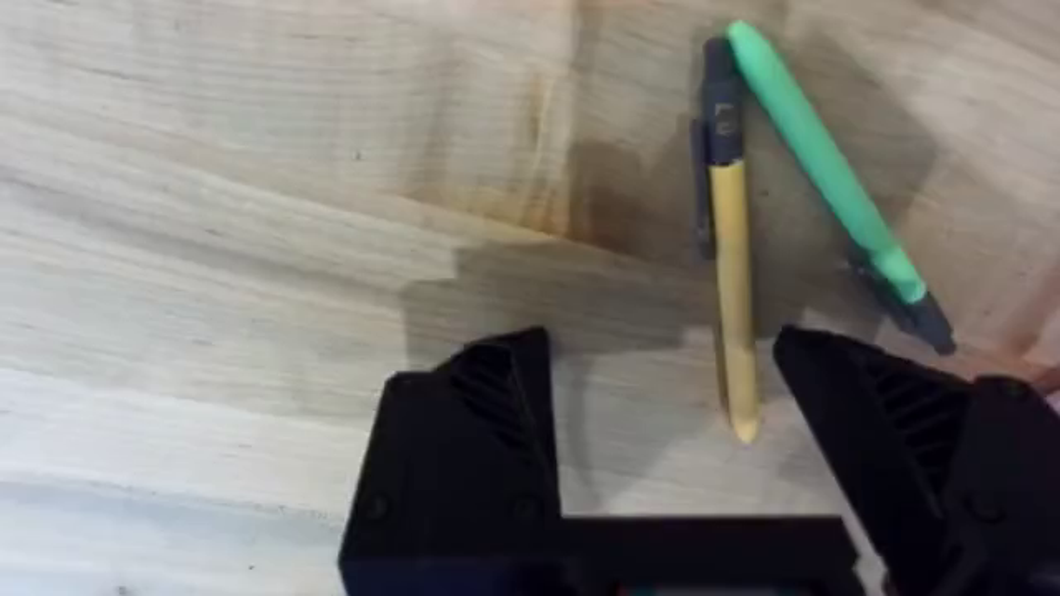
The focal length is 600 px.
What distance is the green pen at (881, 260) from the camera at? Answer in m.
0.193m.
